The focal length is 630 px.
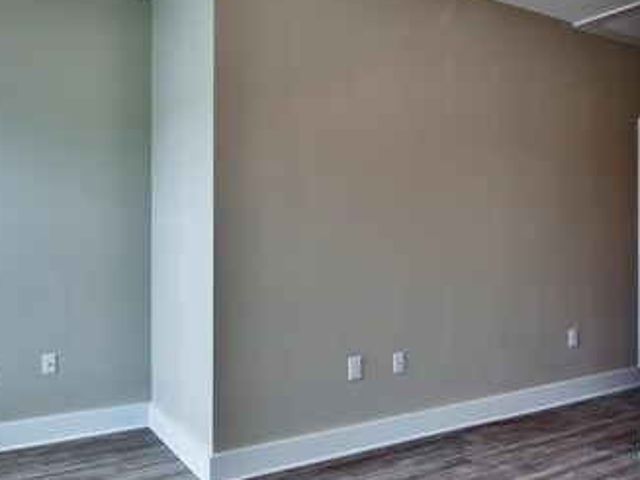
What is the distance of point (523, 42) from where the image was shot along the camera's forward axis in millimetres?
4283

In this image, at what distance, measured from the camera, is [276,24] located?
131 inches

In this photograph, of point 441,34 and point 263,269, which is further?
point 441,34

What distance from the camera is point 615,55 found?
4787mm

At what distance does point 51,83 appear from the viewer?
3848 millimetres

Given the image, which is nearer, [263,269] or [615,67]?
[263,269]

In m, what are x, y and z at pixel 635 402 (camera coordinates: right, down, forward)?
(2.31, 1.19, 4.45)

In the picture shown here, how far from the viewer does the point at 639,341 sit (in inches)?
194

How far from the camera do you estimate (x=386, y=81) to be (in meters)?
3.69

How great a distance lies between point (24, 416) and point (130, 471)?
2.77 ft

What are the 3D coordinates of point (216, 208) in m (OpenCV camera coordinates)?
(-0.51, -0.16, 3.18)

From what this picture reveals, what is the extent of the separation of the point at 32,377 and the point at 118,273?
765 millimetres

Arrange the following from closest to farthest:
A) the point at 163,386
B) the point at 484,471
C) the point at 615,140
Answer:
the point at 484,471, the point at 163,386, the point at 615,140

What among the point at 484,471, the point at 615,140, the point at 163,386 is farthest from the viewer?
the point at 615,140

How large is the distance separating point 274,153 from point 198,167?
0.41 m

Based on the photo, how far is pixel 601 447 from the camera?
356 centimetres

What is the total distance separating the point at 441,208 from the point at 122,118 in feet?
6.89

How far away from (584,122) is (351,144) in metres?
2.13

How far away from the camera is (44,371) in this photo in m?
3.83

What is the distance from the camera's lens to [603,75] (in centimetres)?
473

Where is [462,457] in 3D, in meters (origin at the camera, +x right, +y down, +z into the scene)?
(0.81, 1.22, 3.47)

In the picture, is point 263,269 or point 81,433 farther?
point 81,433

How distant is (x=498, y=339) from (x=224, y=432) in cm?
196
